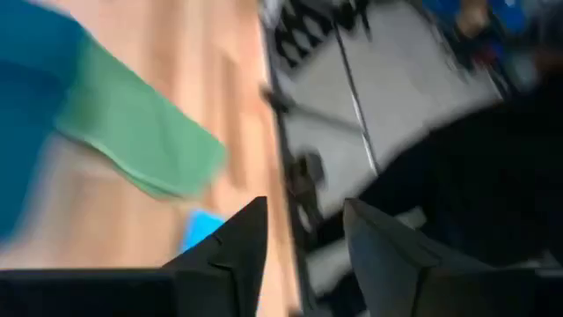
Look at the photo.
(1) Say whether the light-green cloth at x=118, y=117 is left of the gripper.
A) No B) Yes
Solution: B
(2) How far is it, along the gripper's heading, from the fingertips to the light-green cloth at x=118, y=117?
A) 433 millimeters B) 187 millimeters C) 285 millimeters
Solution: B
